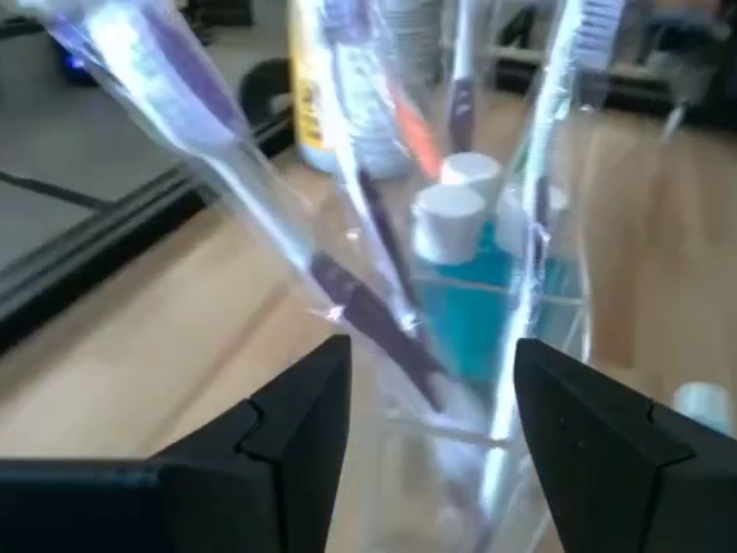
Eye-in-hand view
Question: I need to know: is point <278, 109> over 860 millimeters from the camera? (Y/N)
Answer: N

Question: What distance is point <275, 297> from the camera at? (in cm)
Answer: About 27.5 centimeters from the camera.

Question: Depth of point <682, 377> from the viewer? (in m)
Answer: Looks like 0.232 meters.

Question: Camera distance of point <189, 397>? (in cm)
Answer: Point <189, 397> sits about 22.1 centimeters away.

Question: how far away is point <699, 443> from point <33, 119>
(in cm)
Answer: About 299.1 centimeters, straight-line.

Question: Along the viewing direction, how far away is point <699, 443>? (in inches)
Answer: Point <699, 443> sits about 2.4 inches away.

